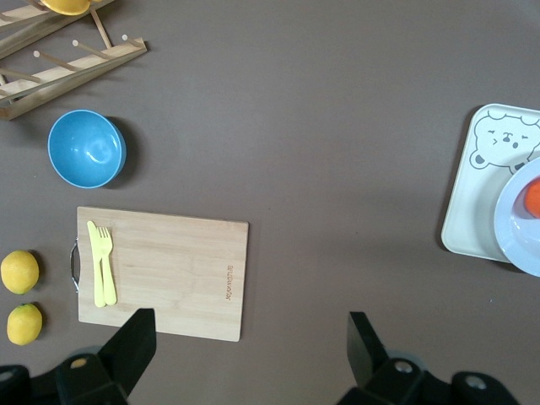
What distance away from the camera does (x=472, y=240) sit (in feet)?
1.94

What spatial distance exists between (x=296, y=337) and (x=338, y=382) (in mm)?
128

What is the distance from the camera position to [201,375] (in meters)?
0.67

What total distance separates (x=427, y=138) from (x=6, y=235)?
32.78 inches

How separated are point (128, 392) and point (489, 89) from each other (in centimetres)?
66.5

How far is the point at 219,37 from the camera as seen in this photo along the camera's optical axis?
0.57 m

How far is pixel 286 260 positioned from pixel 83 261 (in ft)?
1.31

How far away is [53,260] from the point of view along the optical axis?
2.145 ft

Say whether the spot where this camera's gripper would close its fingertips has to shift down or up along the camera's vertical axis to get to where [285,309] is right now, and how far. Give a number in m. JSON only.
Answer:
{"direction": "down", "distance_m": 0.139}

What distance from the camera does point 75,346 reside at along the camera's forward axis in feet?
2.23

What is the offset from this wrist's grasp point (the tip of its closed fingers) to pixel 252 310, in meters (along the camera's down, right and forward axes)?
(0.144, -0.029, 0.478)

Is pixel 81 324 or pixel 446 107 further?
pixel 81 324

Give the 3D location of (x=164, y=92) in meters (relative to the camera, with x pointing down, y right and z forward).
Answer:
(-0.206, -0.195, 0.591)

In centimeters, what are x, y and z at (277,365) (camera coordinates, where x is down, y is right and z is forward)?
(32.2, 0.9, 65.6)

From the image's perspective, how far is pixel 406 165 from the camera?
58.3cm

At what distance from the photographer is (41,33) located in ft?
1.91

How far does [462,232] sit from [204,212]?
1.562ft

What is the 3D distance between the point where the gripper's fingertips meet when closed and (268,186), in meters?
0.45

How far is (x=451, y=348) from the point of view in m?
0.63

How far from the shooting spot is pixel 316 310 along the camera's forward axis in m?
0.63

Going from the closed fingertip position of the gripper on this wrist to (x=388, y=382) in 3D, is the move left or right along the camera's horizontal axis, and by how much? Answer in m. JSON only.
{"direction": "right", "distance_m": 0.045}

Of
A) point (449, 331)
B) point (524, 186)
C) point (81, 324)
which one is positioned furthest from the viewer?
point (81, 324)

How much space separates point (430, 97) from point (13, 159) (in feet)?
2.58

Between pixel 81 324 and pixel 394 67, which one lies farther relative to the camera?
pixel 81 324

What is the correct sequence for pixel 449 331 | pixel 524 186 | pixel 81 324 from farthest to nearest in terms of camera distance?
pixel 81 324 > pixel 449 331 > pixel 524 186

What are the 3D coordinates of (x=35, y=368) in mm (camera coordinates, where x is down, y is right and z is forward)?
(347, -508, 694)
